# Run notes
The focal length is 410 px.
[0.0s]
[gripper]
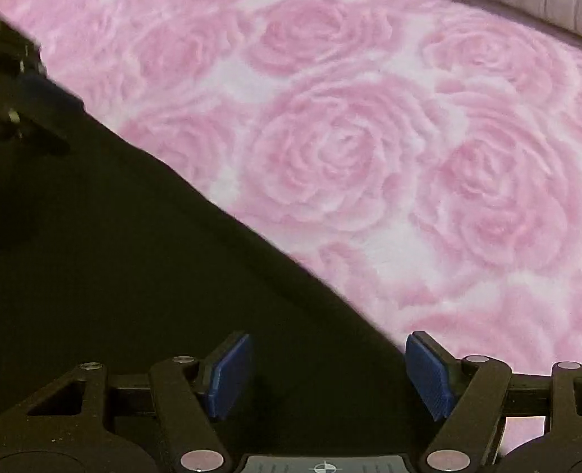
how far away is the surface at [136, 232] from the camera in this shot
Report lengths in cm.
About 23.9 cm.

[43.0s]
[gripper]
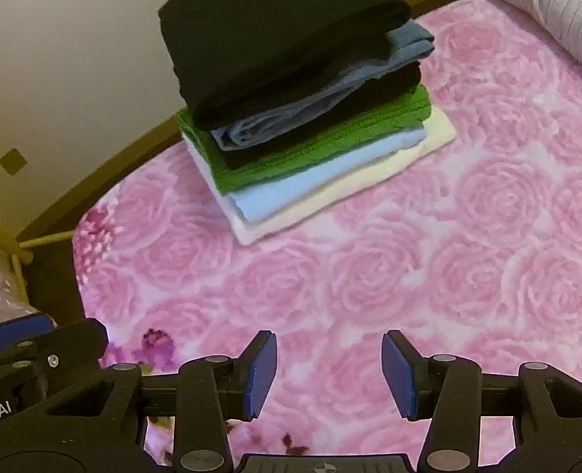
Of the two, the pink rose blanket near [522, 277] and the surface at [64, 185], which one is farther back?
The surface at [64, 185].

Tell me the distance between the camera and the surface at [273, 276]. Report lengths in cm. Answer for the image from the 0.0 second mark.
About 21.0 cm.

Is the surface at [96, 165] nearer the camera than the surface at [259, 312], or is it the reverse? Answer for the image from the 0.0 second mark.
The surface at [259, 312].

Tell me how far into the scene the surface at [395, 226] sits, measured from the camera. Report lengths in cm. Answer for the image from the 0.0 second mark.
About 22.5 cm.

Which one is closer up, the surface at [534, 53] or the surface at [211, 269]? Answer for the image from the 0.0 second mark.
The surface at [211, 269].

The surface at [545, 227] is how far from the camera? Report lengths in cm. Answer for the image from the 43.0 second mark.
About 45.0 cm.

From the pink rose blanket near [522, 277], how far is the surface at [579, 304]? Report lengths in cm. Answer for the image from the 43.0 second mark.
About 7.7 cm.

